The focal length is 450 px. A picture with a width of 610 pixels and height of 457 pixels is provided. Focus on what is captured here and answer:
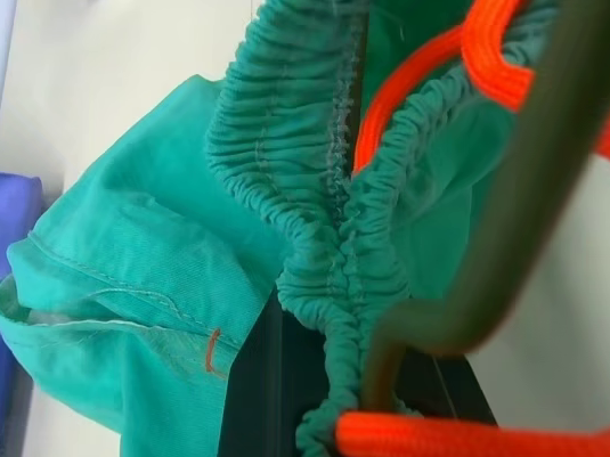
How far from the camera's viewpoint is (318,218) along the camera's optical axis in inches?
2.82

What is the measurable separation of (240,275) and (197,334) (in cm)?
1.9

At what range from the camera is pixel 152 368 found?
0.381 ft

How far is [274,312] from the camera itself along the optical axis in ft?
0.223

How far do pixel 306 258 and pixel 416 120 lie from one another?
27 mm

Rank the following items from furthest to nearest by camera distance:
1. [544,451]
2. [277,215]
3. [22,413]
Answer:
1. [22,413]
2. [277,215]
3. [544,451]

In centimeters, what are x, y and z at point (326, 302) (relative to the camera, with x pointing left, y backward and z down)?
(-0.3, -6.6, 1.1)

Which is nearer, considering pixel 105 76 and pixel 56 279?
pixel 56 279

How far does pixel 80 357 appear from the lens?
0.133m

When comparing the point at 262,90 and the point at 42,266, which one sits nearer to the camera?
the point at 262,90

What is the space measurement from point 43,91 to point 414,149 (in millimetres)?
479

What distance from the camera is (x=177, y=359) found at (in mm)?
114

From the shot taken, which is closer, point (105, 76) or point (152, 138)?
point (152, 138)

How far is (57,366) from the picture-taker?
139mm

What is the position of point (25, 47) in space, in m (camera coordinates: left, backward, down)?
(0.317, -0.496, -0.206)

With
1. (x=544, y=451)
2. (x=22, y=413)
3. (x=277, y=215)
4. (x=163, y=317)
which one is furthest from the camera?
(x=22, y=413)

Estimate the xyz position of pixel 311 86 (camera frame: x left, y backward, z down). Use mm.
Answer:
(-1, -75, -24)

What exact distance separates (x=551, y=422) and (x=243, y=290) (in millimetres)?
88

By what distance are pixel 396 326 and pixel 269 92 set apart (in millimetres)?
43

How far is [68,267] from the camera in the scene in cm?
13.8

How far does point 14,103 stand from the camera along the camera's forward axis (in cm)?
48.8

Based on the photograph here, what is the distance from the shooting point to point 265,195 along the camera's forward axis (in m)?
0.075

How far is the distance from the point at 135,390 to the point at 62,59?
1.367ft
